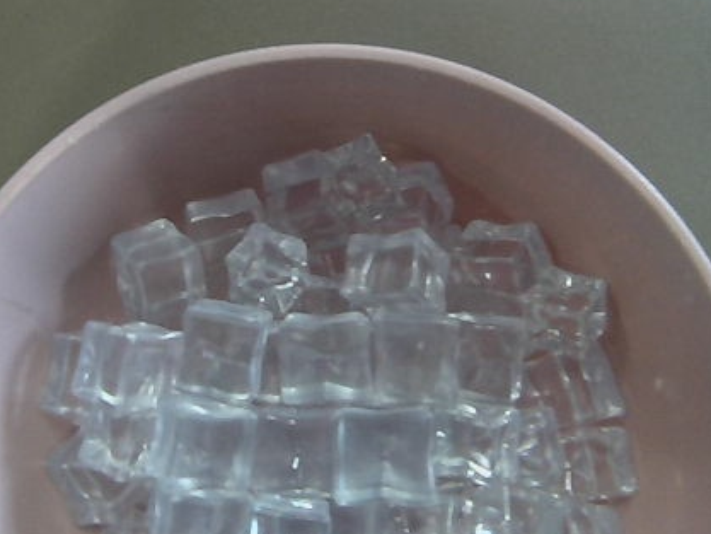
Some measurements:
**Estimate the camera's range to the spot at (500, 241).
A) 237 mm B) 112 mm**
A

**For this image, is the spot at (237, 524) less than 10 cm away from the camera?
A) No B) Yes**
A

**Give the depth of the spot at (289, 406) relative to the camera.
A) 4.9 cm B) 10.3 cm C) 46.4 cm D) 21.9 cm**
D

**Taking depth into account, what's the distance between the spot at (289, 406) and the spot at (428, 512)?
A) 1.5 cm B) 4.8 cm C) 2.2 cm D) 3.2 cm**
B

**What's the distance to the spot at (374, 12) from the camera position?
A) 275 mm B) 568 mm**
A

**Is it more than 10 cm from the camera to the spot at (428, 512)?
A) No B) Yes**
B

